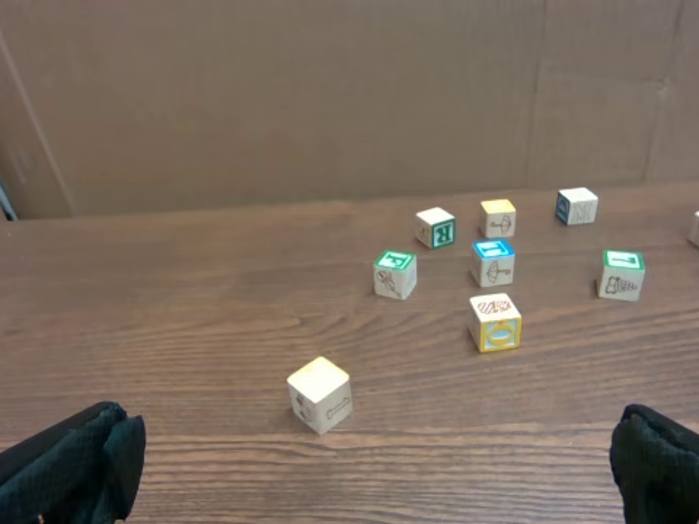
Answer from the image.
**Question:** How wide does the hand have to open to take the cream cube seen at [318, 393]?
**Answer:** My estimate is 1.7 in.

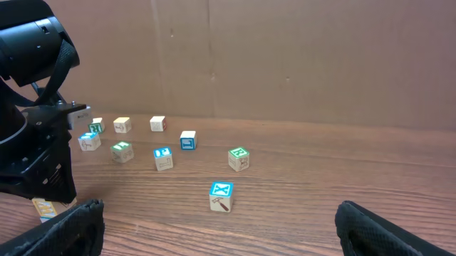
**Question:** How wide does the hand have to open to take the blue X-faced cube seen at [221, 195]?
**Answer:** My estimate is 1.2 in.

